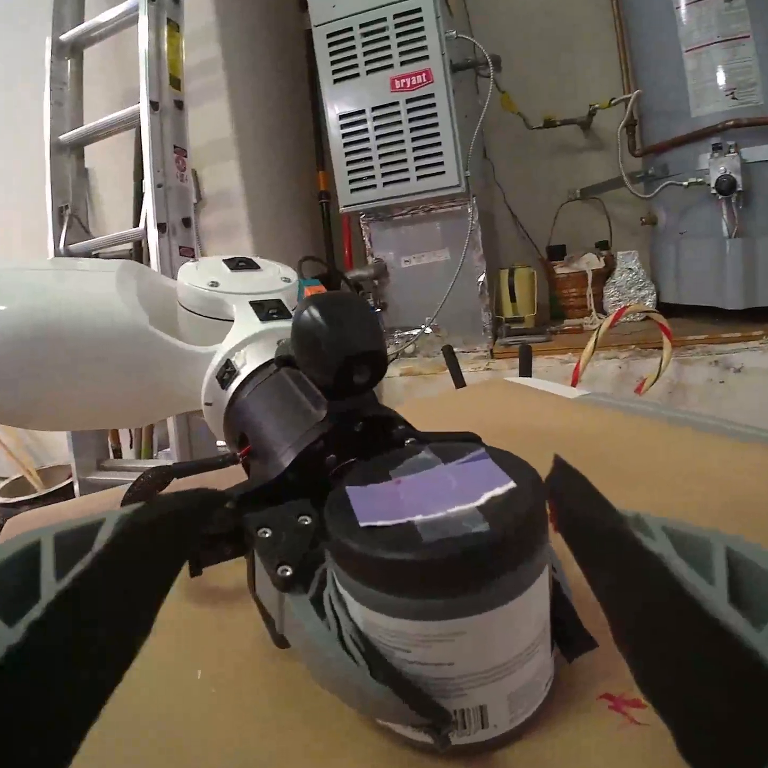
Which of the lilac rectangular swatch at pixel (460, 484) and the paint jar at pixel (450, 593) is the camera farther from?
The farther one is the lilac rectangular swatch.
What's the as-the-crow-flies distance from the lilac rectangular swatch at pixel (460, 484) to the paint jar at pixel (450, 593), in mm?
Estimated: 35 millimetres.
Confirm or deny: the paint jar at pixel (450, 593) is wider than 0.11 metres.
no
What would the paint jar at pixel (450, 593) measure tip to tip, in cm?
Looks like 9.3 centimetres.
